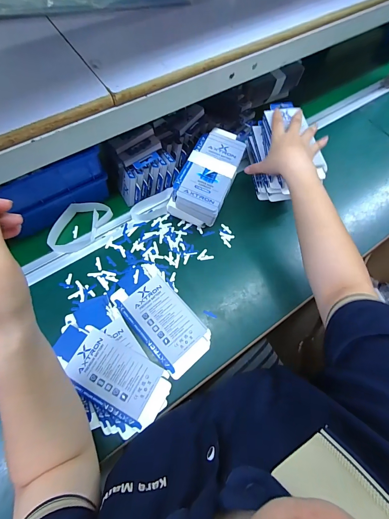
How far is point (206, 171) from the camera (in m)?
0.484
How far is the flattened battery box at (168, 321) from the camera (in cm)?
44.6
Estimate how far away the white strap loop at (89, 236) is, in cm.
49.2
